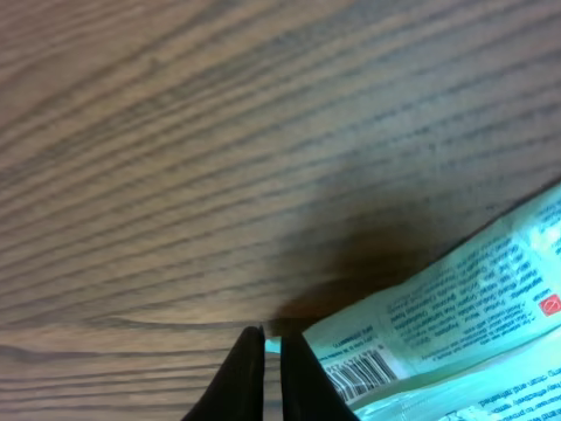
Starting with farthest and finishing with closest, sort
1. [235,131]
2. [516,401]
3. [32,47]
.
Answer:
[32,47] > [235,131] > [516,401]

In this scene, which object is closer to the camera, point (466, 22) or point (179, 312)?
point (466, 22)

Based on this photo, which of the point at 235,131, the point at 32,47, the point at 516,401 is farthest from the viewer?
the point at 32,47

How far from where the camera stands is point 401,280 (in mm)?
131

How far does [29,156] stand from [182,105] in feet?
0.258

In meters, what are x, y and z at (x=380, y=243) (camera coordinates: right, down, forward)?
(0.035, 0.012, 0.133)

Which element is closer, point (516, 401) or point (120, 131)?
point (516, 401)

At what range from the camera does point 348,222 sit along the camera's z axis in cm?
13.6

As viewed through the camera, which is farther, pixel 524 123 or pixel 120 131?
pixel 120 131

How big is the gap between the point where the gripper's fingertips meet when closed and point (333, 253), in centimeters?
5.0

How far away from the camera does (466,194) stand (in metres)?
0.127

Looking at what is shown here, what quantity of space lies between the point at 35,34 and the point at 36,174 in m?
0.064

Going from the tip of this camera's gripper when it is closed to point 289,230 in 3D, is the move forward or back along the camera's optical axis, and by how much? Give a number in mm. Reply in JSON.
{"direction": "forward", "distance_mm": 46}

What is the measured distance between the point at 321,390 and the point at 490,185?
9.6cm

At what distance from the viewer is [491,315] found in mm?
117

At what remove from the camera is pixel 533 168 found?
4.81 inches

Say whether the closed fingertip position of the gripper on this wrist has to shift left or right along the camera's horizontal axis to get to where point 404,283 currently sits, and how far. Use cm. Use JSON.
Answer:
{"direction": "right", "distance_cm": 4.4}

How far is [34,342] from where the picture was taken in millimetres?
168

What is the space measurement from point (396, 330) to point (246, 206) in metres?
0.068

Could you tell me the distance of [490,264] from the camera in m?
0.118

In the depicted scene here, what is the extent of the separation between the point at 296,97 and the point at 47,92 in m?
0.114

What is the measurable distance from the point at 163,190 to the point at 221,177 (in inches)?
1.02

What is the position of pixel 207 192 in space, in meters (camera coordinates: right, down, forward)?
(-0.029, -0.007, 0.148)

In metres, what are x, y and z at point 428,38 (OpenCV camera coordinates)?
(0.051, -0.059, 0.130)

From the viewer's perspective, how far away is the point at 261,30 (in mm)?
144

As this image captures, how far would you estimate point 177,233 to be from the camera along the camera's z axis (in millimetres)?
152

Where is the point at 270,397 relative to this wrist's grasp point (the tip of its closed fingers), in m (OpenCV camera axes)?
(-0.002, 0.035, 0.047)
